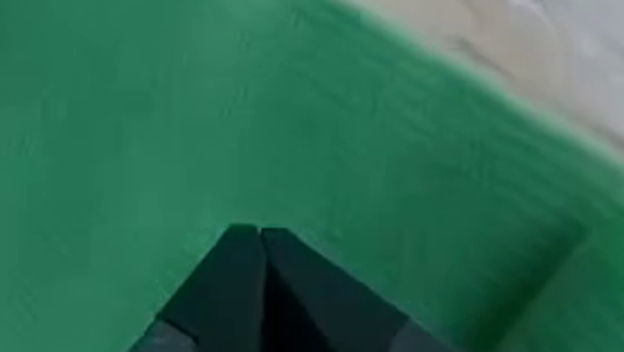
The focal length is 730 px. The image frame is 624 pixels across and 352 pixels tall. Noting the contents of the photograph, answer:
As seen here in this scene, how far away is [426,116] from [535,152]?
1.6cm

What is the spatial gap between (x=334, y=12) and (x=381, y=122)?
0.71 inches

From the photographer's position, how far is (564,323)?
0.363 ft

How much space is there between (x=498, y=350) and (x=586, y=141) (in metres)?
0.034

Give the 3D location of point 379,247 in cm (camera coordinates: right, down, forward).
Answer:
(1.0, 1.1, 11.5)

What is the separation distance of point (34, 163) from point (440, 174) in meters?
0.065

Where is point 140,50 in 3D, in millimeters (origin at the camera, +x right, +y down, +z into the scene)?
(-27, -19, 111)

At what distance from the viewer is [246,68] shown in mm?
111

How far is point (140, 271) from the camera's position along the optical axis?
11.9 cm

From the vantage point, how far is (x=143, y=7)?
4.30 inches

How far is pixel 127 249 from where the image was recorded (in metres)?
0.119

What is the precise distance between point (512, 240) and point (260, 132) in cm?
4.0

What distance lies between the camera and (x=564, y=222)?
112 mm

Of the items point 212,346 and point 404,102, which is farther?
point 404,102

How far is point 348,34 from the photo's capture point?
110mm

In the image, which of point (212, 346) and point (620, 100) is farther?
point (620, 100)

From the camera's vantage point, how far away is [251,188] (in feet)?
0.376

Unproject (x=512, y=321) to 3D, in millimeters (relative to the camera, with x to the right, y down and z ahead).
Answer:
(29, 21, 116)

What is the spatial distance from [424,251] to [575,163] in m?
0.025

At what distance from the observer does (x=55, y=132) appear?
0.115m
